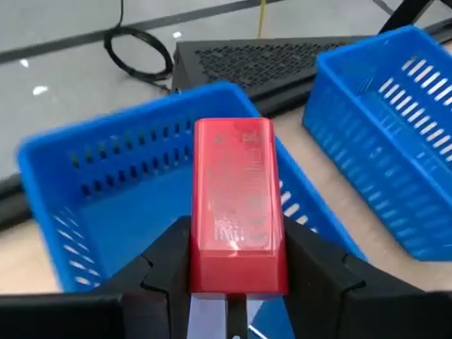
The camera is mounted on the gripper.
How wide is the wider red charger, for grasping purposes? about 24 mm
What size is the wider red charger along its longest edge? about 52 mm
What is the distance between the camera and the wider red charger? about 80 mm
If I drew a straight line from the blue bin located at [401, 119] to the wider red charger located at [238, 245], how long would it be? about 245 mm
